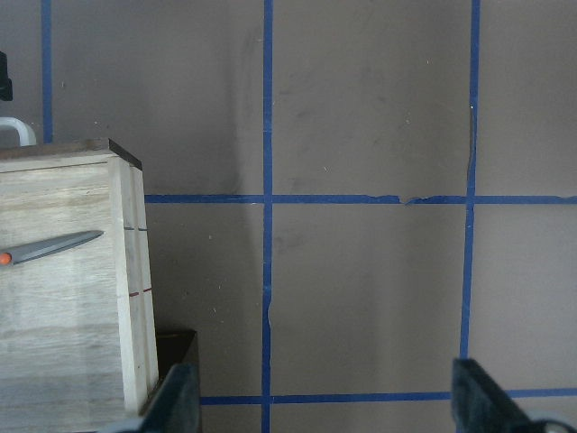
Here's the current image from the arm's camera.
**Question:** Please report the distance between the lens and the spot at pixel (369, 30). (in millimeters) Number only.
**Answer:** 471

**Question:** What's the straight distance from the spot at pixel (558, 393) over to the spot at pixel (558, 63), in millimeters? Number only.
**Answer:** 400

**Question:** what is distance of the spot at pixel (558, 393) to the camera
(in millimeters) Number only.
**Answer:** 516

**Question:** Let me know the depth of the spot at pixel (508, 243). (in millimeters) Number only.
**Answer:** 498

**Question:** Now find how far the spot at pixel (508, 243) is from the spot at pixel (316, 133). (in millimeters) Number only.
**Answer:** 264

